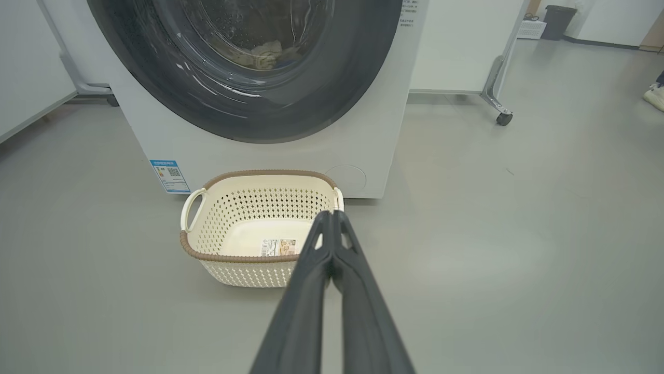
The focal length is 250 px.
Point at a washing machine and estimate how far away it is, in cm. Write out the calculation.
Location: (259, 83)
Endpoints: (117, 98), (406, 98)
Size in the image = 406 - 117 = 289 px
Physical size ≈ 56.8 cm
Depth = focal length · physical size / size in the image = 250 · 56.8 / 289 = 49.1 cm
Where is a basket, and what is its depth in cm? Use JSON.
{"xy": [245, 234], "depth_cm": 60.9}
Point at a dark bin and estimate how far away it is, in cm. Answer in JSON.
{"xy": [558, 16], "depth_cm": 247.5}
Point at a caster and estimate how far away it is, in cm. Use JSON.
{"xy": [503, 118], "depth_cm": 104.9}
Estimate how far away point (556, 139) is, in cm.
98.4
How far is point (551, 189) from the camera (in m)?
0.76
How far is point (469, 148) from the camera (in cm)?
92.0
